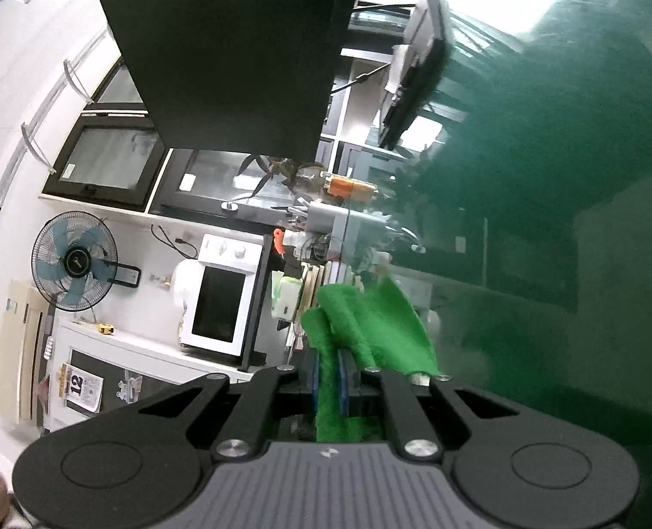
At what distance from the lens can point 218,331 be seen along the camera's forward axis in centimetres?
112.9

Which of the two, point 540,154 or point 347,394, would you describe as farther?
point 540,154

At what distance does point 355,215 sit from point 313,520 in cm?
62.0

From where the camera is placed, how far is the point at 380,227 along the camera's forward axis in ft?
1.35

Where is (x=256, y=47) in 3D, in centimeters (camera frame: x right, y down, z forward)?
(-9.2, -29.0, 35.0)

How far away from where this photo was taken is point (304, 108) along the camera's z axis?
1.557 ft

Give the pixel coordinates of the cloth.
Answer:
(365, 324)

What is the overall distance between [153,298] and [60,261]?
0.52 m

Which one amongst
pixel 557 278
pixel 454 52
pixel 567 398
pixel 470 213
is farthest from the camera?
pixel 454 52

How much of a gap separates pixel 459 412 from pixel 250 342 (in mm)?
1129

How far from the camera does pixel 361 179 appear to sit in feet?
2.08

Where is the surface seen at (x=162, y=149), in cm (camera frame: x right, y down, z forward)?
(-81.8, -59.0, 139.6)

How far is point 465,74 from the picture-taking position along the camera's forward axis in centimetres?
21.3

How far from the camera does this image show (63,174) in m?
1.29

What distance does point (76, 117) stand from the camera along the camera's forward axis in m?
1.31

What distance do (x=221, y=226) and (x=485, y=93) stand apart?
4.316 ft

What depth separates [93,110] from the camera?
4.508ft

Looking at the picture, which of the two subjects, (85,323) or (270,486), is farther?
(85,323)
